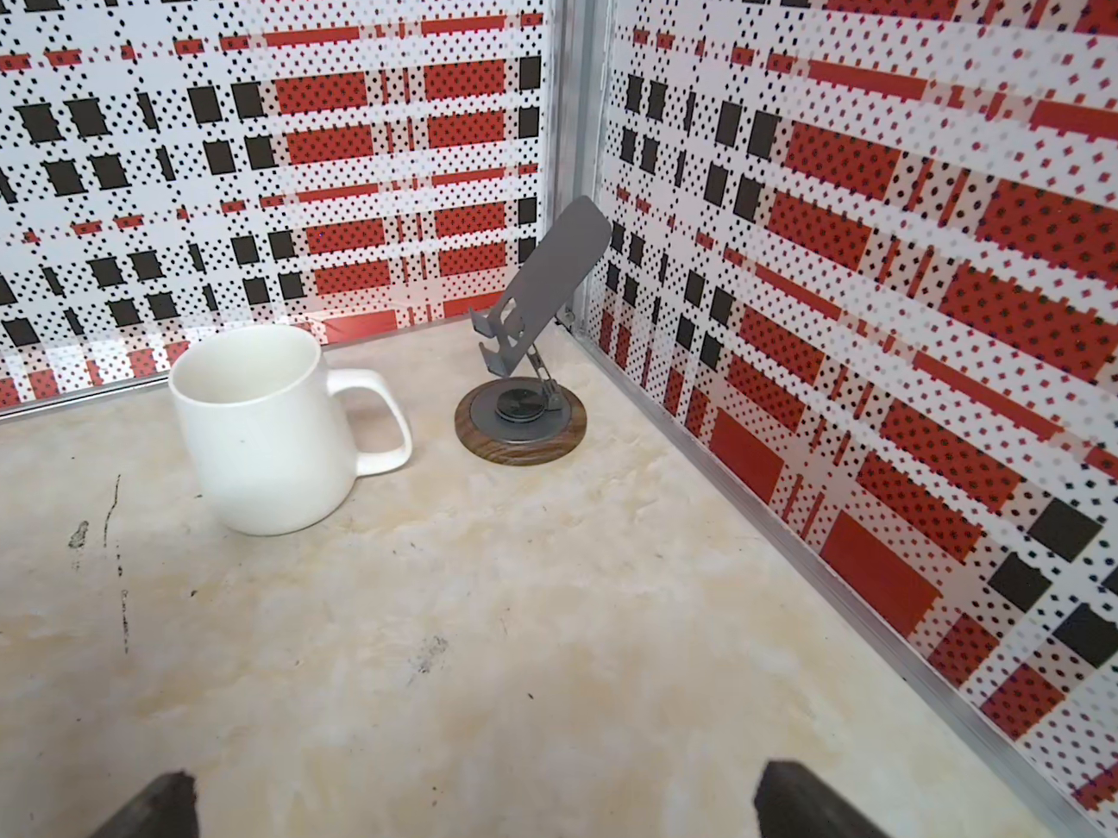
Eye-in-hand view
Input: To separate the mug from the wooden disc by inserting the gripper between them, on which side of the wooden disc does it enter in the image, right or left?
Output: left
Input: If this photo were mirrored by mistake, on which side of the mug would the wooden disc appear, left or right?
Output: left
